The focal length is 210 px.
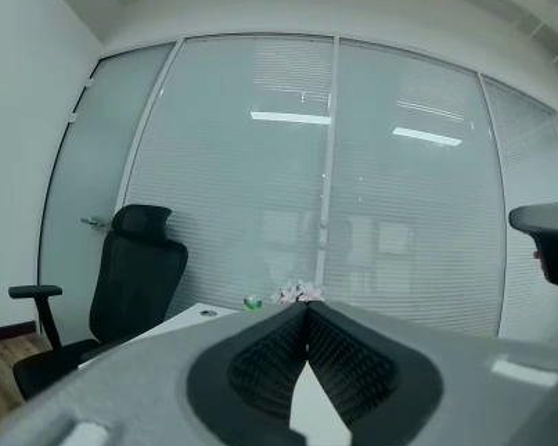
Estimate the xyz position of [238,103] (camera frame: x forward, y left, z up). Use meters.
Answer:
(1.054, 0.238, 0.660)

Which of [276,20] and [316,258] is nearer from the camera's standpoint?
[316,258]

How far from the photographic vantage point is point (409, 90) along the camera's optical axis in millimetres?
958

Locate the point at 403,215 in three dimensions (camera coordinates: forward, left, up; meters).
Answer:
(0.906, -0.603, 0.029)

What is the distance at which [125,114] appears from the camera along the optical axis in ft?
3.724

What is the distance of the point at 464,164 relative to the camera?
2.910 feet

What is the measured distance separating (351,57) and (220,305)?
158.5 centimetres

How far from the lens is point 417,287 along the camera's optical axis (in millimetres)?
868

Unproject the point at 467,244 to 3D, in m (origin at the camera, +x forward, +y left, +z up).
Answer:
(0.852, -0.989, -0.138)

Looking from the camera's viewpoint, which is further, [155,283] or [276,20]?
[276,20]

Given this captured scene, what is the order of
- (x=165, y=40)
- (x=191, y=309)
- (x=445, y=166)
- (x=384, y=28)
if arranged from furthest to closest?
1. (x=165, y=40)
2. (x=384, y=28)
3. (x=445, y=166)
4. (x=191, y=309)

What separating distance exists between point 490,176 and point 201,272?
1714 mm

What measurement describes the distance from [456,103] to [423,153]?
20.68 inches

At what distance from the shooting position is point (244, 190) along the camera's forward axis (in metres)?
1.006

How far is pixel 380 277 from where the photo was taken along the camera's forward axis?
893 mm

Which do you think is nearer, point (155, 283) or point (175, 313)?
point (155, 283)

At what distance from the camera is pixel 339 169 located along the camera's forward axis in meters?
0.957

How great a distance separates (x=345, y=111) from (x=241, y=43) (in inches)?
33.93

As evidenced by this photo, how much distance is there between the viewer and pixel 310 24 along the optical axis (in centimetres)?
106.1

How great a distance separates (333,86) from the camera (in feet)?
3.282

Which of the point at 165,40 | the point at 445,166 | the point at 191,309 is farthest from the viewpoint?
the point at 165,40

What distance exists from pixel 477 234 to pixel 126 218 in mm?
1809

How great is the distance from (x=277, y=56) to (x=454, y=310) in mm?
1790
